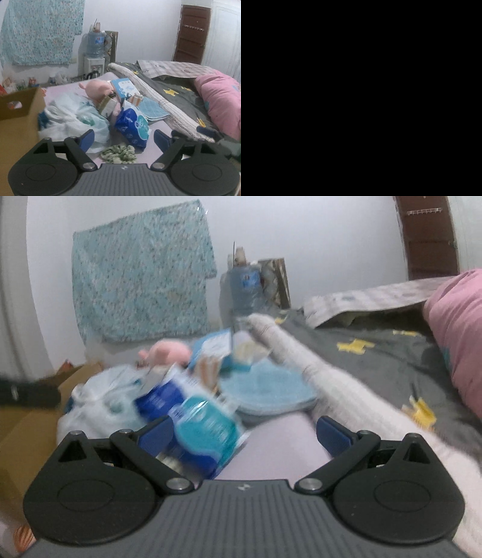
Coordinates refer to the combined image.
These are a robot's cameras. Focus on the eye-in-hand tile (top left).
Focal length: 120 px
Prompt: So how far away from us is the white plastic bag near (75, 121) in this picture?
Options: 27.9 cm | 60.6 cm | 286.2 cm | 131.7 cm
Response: 27.9 cm

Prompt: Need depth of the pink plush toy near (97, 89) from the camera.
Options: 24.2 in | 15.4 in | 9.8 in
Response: 15.4 in

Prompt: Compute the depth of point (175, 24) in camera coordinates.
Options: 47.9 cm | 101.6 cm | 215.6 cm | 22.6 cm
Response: 215.6 cm

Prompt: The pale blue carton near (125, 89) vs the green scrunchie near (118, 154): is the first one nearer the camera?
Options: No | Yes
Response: No

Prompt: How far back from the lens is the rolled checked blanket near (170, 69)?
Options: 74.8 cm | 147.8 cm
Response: 74.8 cm

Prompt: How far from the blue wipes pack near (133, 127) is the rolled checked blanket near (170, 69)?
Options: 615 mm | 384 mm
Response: 615 mm

